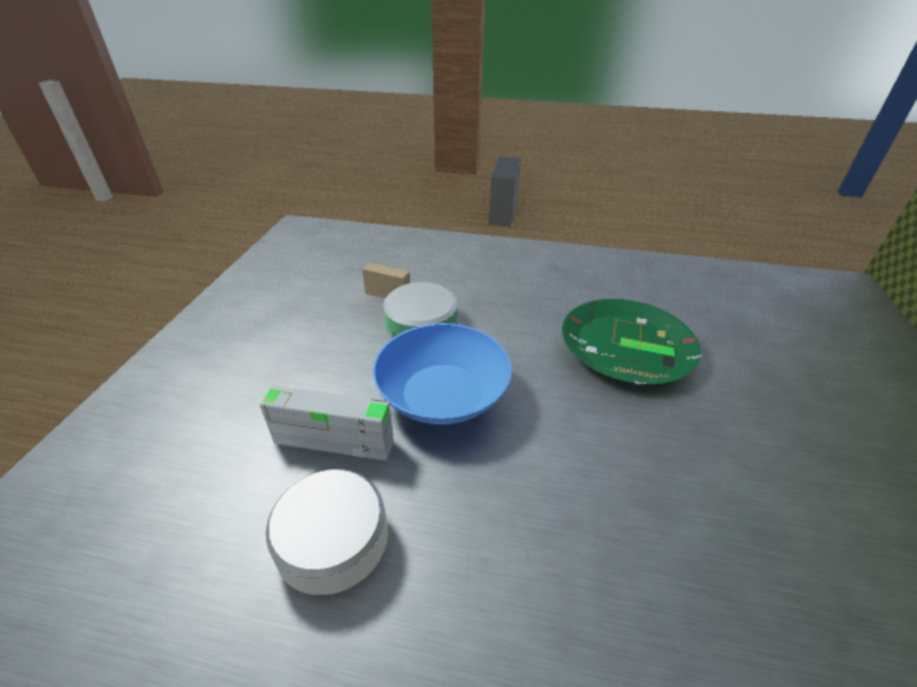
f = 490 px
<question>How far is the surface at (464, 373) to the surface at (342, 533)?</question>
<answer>0.22 m</answer>
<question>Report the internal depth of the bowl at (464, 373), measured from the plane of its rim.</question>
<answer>0.04 m</answer>
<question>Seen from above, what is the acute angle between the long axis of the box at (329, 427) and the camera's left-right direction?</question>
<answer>10°</answer>
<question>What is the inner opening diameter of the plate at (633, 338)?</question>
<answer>0.15 m</answer>
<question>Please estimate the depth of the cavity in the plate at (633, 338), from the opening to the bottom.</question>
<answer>0.01 m</answer>
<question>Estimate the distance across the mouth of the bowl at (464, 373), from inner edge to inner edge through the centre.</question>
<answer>0.13 m</answer>
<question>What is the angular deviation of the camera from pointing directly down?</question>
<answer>50°</answer>
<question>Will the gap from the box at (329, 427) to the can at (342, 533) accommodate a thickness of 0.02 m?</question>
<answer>yes</answer>
